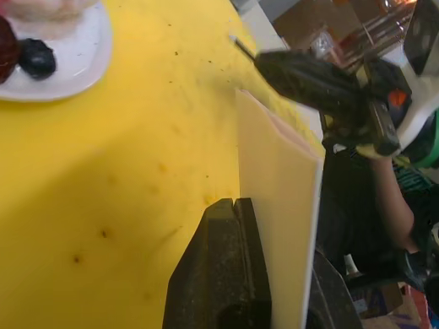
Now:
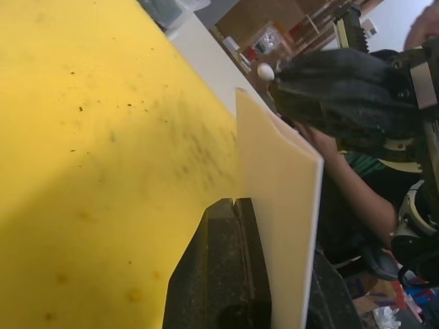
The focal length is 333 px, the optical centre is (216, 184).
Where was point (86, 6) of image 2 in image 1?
out of view
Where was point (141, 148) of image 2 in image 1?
[217, 96]
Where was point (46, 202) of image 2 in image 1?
[152, 111]
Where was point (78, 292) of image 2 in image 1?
[172, 180]
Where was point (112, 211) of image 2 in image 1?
[195, 134]
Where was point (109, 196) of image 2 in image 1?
[193, 122]
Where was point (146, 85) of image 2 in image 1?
[222, 49]
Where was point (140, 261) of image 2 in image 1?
[214, 178]
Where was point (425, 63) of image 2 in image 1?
moved
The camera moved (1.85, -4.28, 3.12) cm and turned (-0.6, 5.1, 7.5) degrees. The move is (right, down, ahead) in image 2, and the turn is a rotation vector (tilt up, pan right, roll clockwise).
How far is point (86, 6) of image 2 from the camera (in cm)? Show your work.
Match in image 1: out of view, so can't triangulate
Estimated depth ≈ 25.4 cm
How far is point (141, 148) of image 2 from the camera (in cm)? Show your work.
Match in image 1: (217, 96)
Lens distortion: small
Without the rotation = (217, 96) rotated by (0.6, -5.1, -7.5) degrees = (175, 94)
Disparity in y = 94 - 148 = -54 px
Pixels from centre = 94 - 184 = -90 px
Depth = (focal length · move down - pixels from centre · move ahead) / disparity = (333 · (-4.28) - (-90) · 3.12) / (-54) = (-1425.24 - (-280.8)) / (-54) = -1144.44 / (-54) = 21.2 cm
